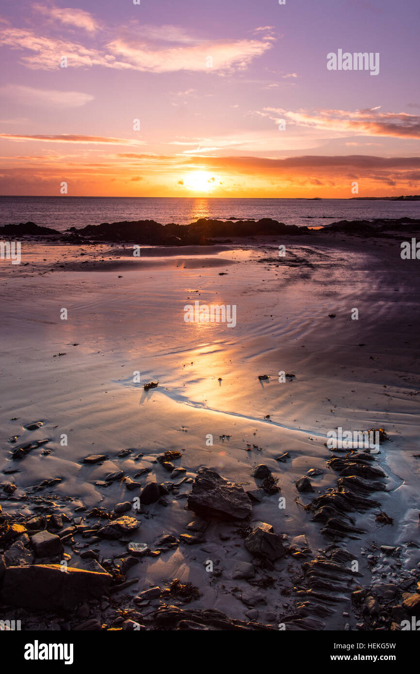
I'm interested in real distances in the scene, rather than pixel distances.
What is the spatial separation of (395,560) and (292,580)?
1058mm

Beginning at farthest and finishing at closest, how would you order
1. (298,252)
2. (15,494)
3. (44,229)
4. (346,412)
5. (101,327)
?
1. (44,229)
2. (298,252)
3. (101,327)
4. (346,412)
5. (15,494)

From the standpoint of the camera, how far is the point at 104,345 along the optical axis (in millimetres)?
10453

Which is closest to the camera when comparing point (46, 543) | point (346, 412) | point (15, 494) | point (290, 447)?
point (46, 543)

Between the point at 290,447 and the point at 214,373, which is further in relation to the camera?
the point at 214,373

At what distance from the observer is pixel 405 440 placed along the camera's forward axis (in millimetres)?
6188

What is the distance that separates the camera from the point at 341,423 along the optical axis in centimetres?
665

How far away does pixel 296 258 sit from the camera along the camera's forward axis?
25906mm

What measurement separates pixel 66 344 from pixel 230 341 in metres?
4.23

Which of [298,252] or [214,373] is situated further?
[298,252]

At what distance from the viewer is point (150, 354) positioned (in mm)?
9852

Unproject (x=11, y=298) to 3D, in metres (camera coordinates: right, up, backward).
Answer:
(-7.50, 1.44, -15.52)

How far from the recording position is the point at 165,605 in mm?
3469

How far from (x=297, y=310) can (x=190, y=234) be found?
983 inches

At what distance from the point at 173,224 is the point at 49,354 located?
3507 centimetres

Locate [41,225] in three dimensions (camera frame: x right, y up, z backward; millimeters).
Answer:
(-24671, 16364, -60000)

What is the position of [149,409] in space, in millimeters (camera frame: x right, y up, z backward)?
(-1017, -1219, -6848)

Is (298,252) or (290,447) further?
(298,252)

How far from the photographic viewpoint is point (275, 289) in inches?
675

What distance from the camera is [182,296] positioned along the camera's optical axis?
15.7m

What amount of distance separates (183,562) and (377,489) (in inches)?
102

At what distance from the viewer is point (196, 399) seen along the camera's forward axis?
7.36 metres

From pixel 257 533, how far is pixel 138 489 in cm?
158
